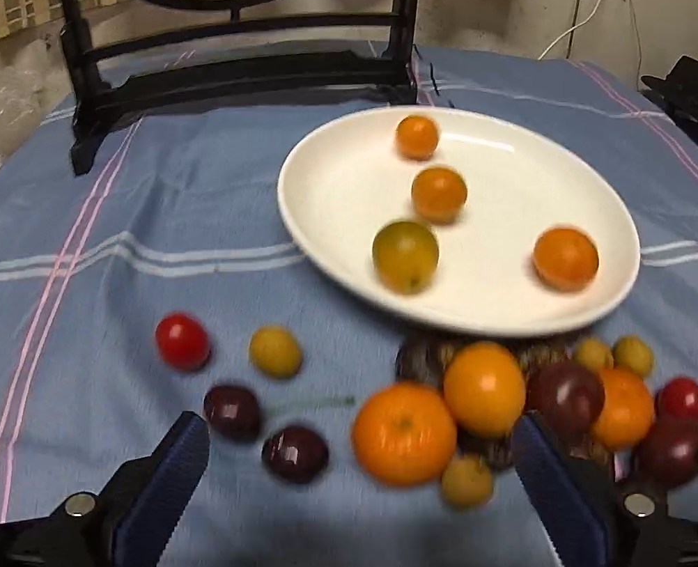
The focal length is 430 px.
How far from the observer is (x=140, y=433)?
0.181 metres

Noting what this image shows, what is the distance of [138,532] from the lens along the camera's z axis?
0.066 meters

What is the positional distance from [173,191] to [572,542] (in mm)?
338

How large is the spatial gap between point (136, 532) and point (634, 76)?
1543mm

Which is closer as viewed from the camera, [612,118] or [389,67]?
[389,67]

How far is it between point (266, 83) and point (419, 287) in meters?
0.299

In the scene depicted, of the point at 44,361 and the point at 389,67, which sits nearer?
the point at 44,361

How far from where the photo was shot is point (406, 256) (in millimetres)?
225

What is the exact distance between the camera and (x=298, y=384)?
8.33 inches

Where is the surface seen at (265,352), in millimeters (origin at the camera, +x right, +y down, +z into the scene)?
(-41, 33, 203)

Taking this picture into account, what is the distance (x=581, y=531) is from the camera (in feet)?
0.211

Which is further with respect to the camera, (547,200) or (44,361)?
(547,200)

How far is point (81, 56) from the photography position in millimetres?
328

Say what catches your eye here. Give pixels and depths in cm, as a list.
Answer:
- white plate (322, 180): 30.8 cm
- greenish-yellow fruit (404, 255): 22.5 cm

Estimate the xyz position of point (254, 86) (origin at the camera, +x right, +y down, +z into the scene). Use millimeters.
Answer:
(-99, -206, 406)

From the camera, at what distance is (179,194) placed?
31.8 cm

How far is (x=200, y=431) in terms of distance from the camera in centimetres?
10.6

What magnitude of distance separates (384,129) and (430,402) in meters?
0.259
